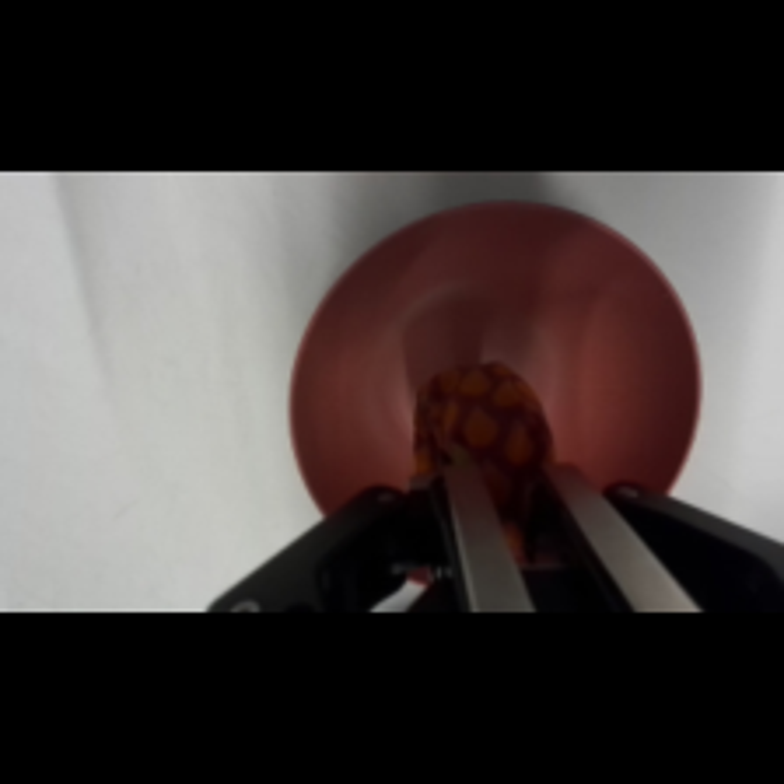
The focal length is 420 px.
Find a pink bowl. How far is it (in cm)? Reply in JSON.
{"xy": [607, 348], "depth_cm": 20.7}
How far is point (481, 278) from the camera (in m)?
0.21
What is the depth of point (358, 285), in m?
0.18
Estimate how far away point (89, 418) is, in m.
0.24
